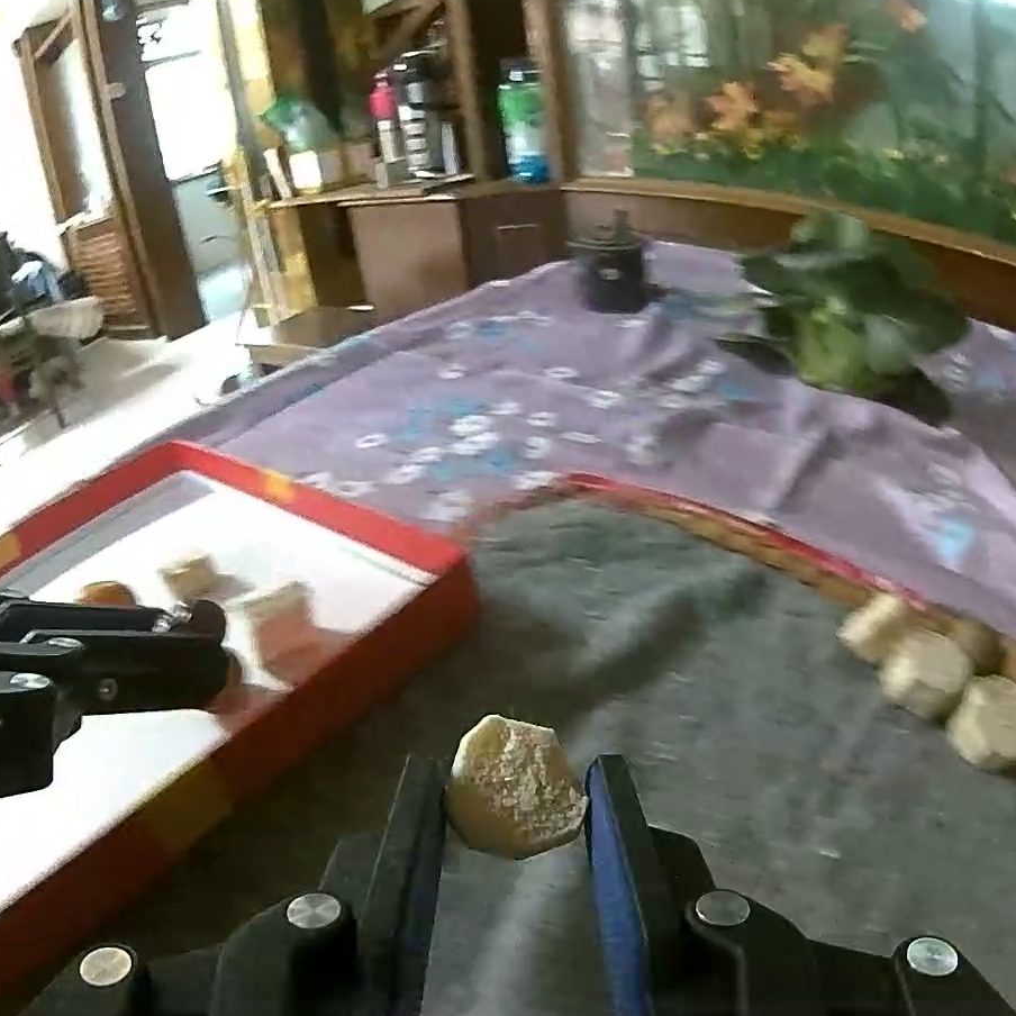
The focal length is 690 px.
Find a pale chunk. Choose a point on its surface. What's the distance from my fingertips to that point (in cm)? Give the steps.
Where the fingertips would meet: at (508, 794), depth ≈ 12.9 cm
Pale chunk: at (517, 797), depth ≈ 11.2 cm
Ahead = object depth - fingertip depth = 11.2 - 12.9 = -1.7 cm
Right of the fingertips ≈ 0.1 cm
Down from the fingertips ≈ -0.4 cm
Straight-line distance = √(ahead² + right² + down²) = √((-1.7)² + 0.1² + (-0.4)²) = 1.7 cm
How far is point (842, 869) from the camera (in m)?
0.178
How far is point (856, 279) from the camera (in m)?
0.348
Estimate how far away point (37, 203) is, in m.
3.274
